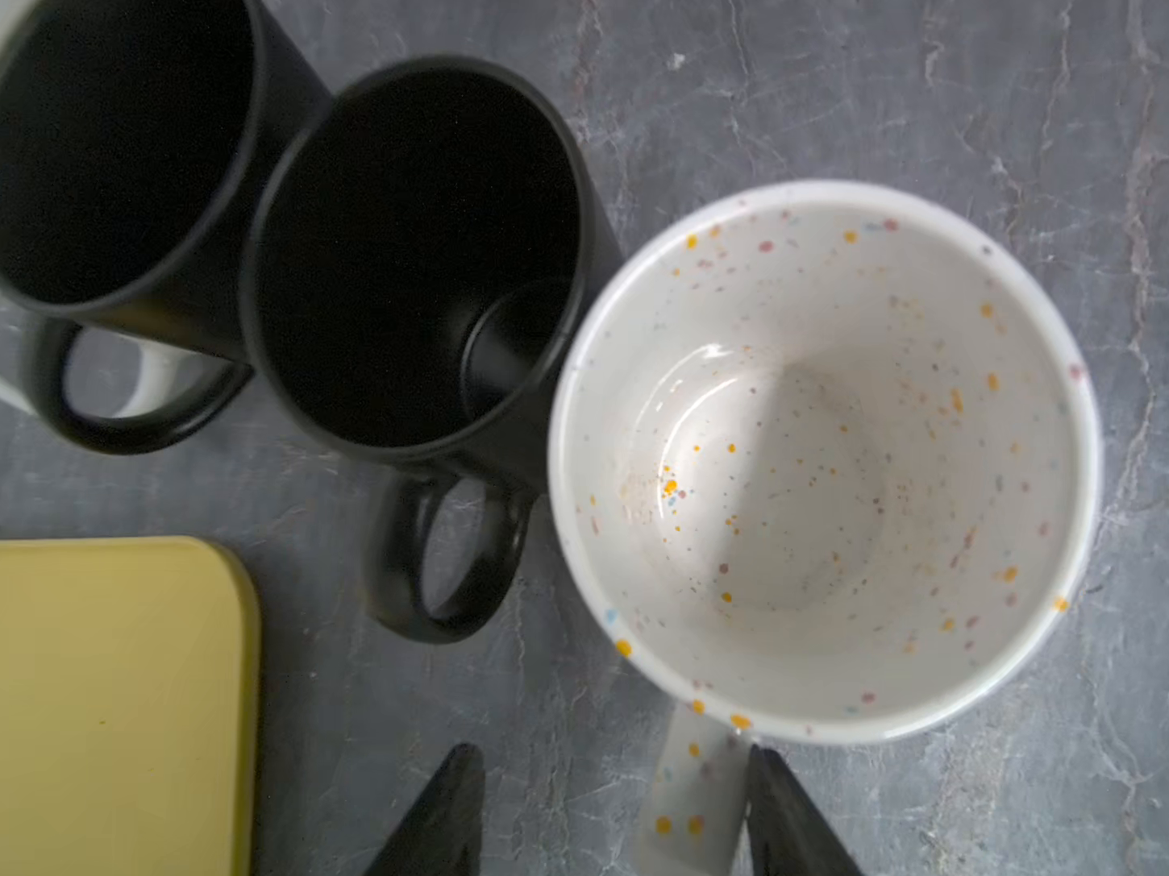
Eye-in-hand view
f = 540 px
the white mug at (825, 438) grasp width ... 0.087 metres
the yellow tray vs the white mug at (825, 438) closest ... the white mug
